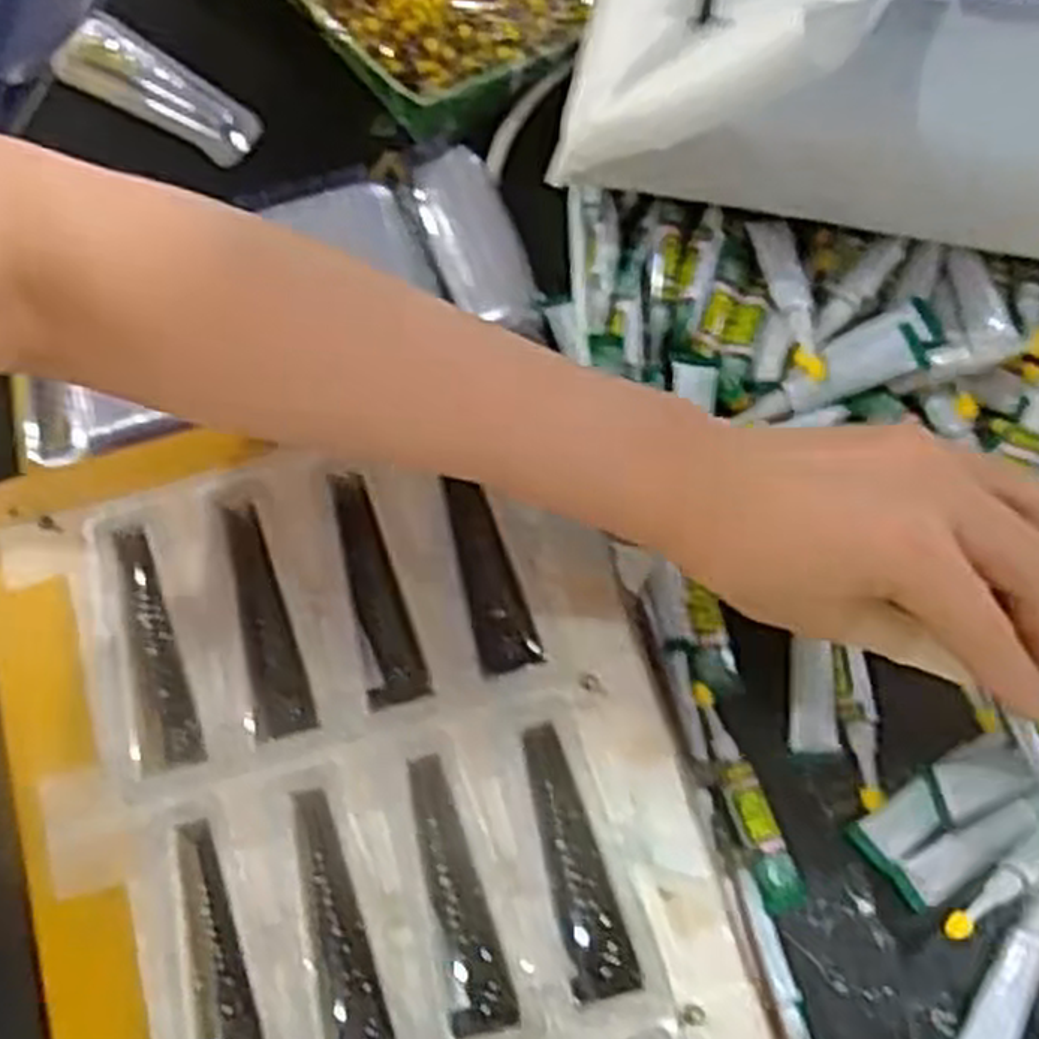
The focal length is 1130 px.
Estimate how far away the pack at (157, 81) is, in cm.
52.2
